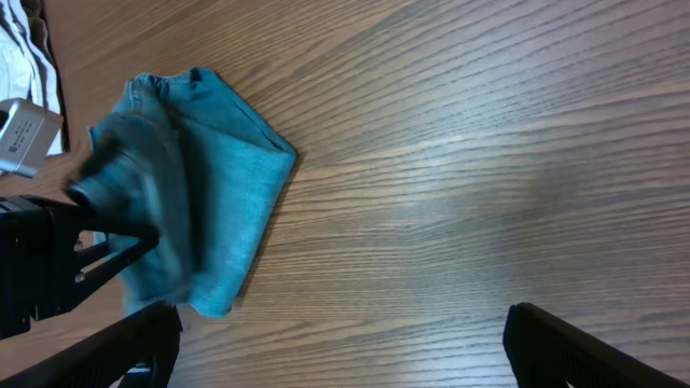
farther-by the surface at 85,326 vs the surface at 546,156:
27.8cm
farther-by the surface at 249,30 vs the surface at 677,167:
12.4cm
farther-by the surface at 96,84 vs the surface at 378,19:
16.0cm
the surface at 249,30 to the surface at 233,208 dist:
19.2cm
